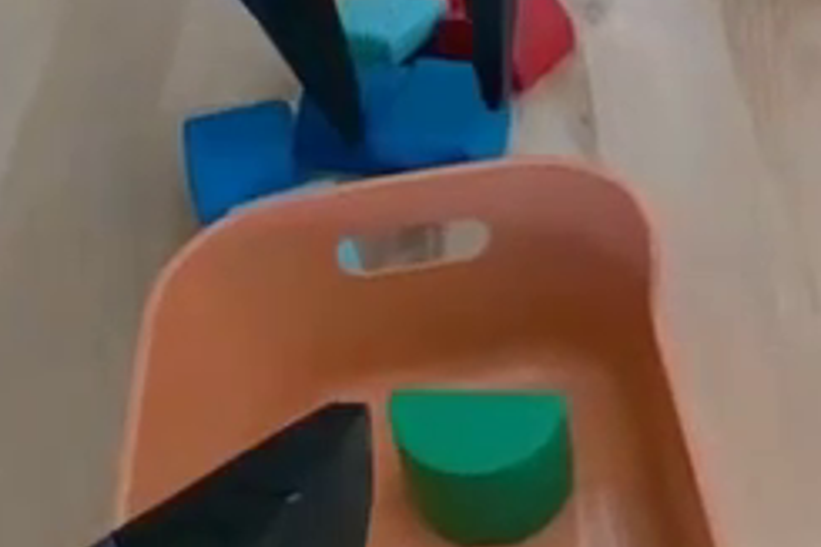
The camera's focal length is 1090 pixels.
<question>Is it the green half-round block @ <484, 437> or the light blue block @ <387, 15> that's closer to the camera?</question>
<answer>The green half-round block is in front.</answer>
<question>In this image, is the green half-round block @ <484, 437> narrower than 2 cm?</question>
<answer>No</answer>
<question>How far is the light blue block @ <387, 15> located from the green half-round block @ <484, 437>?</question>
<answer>It's about 169 mm.</answer>
